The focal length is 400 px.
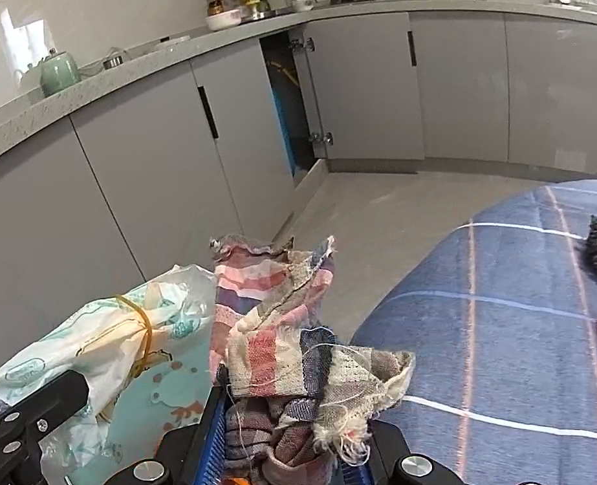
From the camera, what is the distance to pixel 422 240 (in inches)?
53.75

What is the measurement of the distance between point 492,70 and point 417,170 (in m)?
0.596

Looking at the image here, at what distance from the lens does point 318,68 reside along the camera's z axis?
64.55 inches

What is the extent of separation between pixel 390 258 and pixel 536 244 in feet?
3.399

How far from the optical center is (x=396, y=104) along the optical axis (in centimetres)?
162.2

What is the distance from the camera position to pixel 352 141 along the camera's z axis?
1805 millimetres

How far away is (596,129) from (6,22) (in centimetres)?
220.7

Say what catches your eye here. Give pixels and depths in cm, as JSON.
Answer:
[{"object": "bag", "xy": [101, 348], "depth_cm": 16.3}, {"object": "blue checked tablecloth", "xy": [540, 388], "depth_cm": 18.8}, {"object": "frayed striped rag", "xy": [282, 337], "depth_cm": 10.9}]

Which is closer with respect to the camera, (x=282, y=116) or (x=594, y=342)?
(x=594, y=342)

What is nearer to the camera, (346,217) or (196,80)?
(196,80)

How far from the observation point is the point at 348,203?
65.54 inches

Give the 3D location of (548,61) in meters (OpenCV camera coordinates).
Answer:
(0.995, -0.757, 1.249)

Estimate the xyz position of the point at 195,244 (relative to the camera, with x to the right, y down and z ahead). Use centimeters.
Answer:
(-26.1, 0.1, 99.3)

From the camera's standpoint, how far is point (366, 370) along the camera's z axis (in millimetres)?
102

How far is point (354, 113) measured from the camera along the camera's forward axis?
1.718 metres

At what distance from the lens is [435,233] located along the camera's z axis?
1388mm

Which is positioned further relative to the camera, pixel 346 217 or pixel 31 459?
pixel 346 217

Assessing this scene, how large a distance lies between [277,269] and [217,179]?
3.133ft
